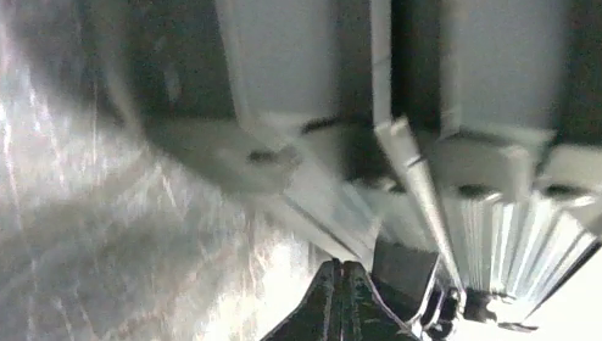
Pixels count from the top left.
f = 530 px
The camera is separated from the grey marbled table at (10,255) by 8.8 cm.
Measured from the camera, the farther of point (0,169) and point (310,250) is point (310,250).
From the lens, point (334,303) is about 10.8 cm away.
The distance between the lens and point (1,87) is 8.4 cm.
